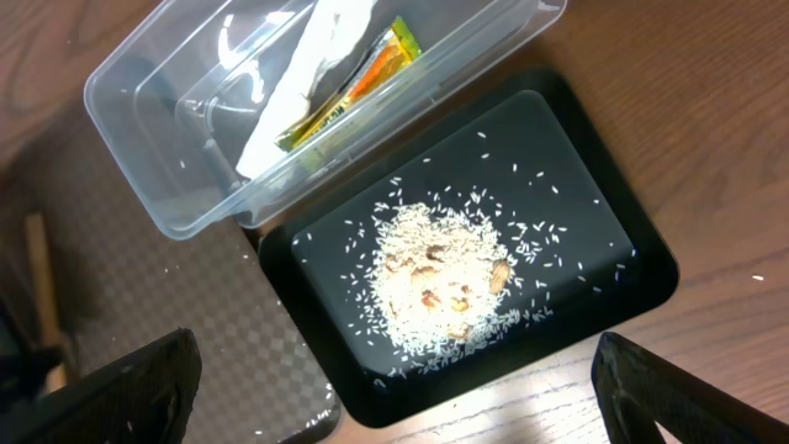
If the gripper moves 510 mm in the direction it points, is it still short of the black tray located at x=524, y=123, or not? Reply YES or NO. NO
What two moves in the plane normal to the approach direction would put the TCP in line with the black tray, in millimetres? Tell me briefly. Go 101 mm right and 11 mm up.
